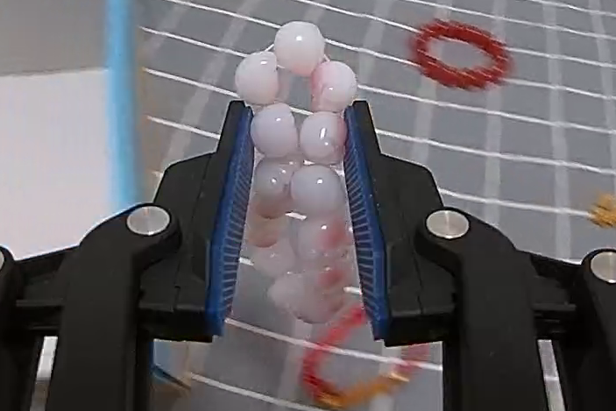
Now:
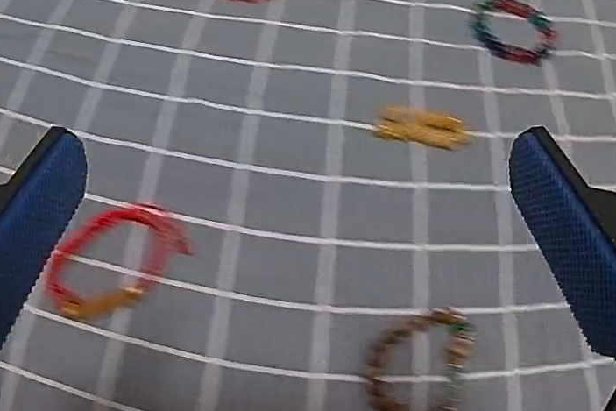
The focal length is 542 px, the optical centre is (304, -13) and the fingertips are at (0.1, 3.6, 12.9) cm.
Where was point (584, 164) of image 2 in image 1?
out of view
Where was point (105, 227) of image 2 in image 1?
[362, 318]
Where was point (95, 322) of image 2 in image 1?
[354, 410]
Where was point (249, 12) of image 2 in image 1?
[471, 101]
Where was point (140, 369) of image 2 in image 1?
out of view
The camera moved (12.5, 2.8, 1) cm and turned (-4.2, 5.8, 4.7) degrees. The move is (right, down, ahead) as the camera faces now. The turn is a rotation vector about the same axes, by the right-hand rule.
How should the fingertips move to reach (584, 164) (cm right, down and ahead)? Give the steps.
Match in image 1: out of view, so can't triangulate
Depth ≈ 29.9 cm
Right of the camera ≈ 17.9 cm
Down from the camera ≈ 11.3 cm
From the fingertips = (right, down, depth) - fingertips = (17.9, 11.3, 29.9) - (0.1, 3.6, 12.9) = (17.8, 7.7, 17.0) cm
If I closed now, would that point be between the fingertips? no
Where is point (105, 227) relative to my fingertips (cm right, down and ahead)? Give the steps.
Match in image 1: (362, 318)
Lens distortion: too large to triangulate
Depth ≈ 25.6 cm
Right of the camera ≈ -10.7 cm
Down from the camera ≈ 12.9 cm
From the fingertips = (right, down, depth) - fingertips = (-10.7, 12.9, 25.6) - (0.1, 3.6, 12.9) = (-10.8, 9.3, 12.7) cm
If I closed now, would that point be between the fingertips? no
